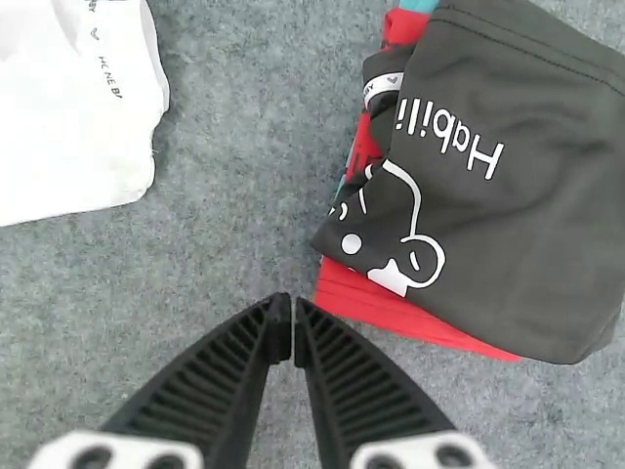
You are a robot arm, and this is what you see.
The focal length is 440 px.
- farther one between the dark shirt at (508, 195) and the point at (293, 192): point at (293, 192)
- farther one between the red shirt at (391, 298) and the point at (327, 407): red shirt at (391, 298)
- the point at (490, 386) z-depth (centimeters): 30.0
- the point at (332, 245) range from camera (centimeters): 23.1
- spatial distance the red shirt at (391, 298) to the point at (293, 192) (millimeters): 87
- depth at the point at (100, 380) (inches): 9.5
